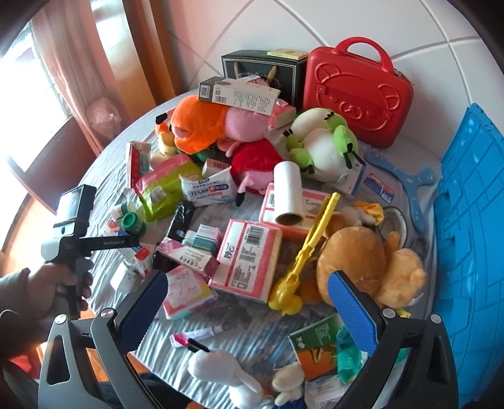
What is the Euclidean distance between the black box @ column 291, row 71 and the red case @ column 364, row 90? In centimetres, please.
Straight line: 21.4cm.

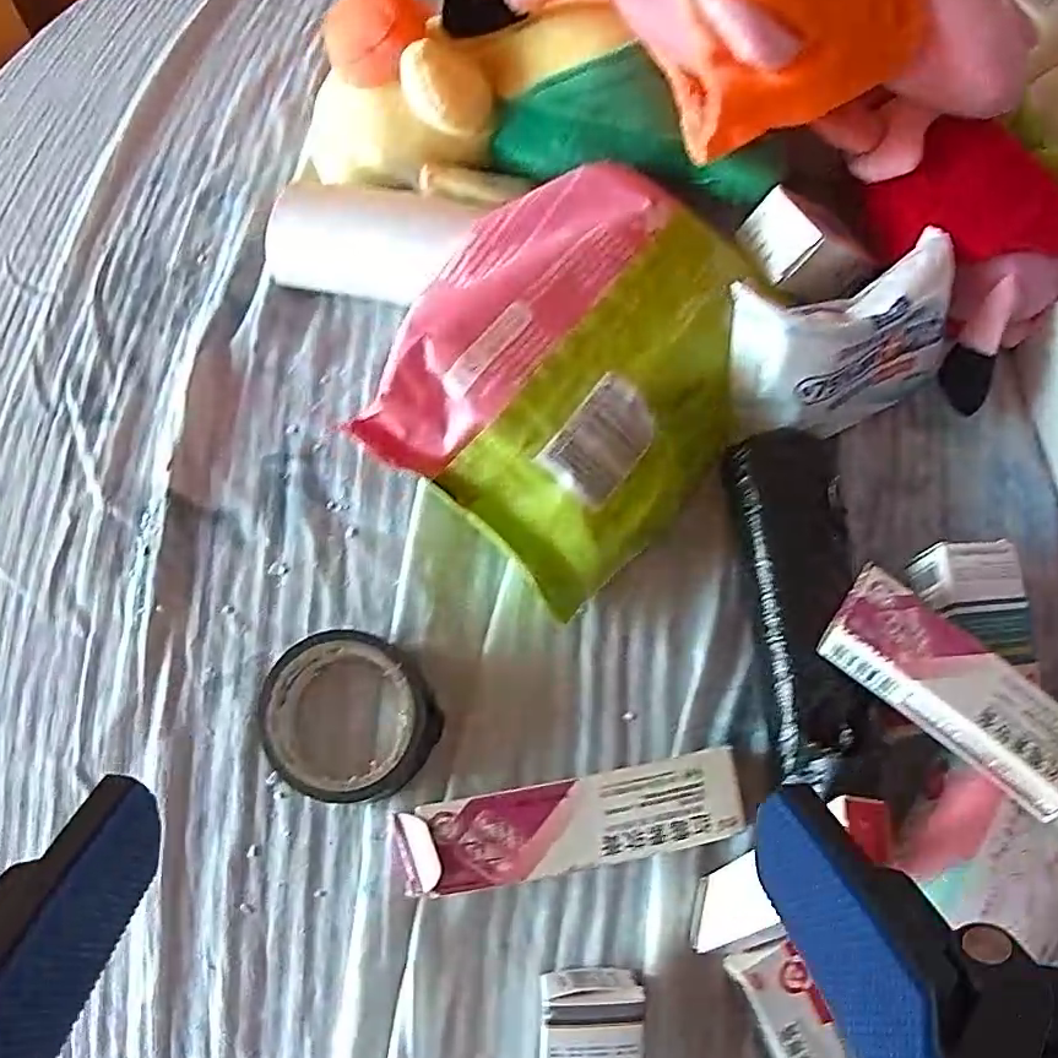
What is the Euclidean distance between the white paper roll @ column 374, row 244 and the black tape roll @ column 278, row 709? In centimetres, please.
Straight line: 17.1cm.

